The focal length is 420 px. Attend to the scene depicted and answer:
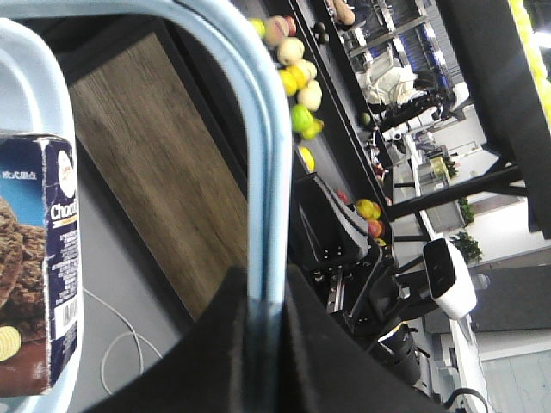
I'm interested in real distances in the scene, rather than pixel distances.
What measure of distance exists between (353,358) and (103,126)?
1274 millimetres

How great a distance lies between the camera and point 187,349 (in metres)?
0.08

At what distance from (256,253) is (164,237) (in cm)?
131.7

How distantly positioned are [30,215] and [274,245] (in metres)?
0.16

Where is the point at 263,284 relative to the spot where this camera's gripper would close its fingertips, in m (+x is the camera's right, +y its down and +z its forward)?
(-0.001, -0.008, -0.023)

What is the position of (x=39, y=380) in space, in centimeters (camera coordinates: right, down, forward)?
(-10.7, 9.2, 20.4)

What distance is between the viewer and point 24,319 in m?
0.20

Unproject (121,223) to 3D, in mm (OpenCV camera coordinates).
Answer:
(-462, 115, 1377)

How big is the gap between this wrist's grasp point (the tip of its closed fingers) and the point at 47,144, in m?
0.14

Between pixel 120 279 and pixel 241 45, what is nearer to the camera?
pixel 241 45

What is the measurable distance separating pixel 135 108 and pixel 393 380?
1.21 metres

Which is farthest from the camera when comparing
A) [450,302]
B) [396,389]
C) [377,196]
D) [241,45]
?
[377,196]

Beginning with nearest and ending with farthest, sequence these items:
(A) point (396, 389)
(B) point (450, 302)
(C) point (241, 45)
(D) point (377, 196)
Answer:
(A) point (396, 389)
(C) point (241, 45)
(B) point (450, 302)
(D) point (377, 196)

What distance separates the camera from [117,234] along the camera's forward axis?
4.377 feet

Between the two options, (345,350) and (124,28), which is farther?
(124,28)

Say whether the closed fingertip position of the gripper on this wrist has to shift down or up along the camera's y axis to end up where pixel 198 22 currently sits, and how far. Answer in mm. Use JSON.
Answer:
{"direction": "up", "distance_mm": 66}

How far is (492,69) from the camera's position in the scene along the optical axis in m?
1.43

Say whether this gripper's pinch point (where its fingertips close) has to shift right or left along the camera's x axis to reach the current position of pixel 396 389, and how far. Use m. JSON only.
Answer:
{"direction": "right", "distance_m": 0.020}

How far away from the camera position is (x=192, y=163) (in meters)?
1.23

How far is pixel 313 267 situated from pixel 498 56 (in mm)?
1306

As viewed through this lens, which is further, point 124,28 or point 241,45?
point 124,28

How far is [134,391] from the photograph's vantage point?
0.06 meters

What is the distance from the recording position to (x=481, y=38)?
4.517 feet

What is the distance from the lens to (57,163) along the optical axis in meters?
0.21

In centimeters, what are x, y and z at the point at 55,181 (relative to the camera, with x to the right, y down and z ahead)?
(-10.2, -0.3, 20.9)

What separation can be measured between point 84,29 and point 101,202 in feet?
1.65

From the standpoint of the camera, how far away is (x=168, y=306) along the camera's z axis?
1280mm
